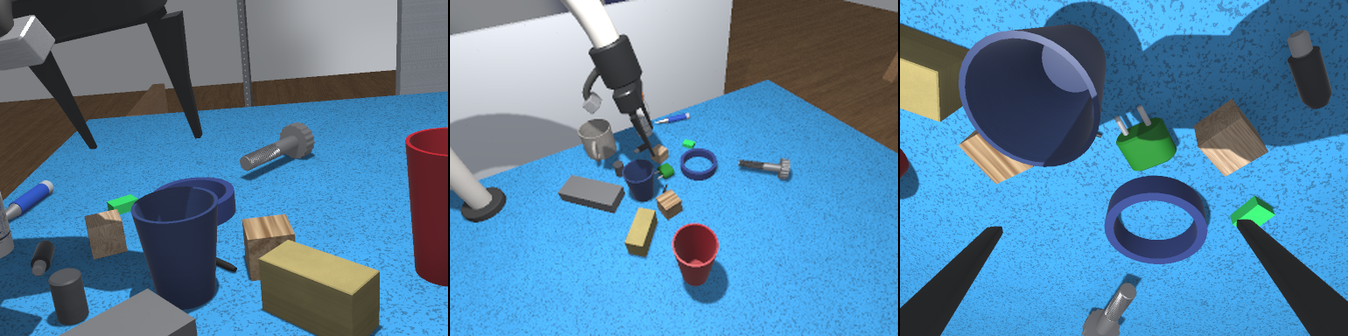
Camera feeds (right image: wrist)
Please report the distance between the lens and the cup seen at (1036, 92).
~195 mm.

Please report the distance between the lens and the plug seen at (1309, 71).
~177 mm.

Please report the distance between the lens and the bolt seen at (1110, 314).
~341 mm.

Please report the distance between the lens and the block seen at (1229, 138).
~192 mm.

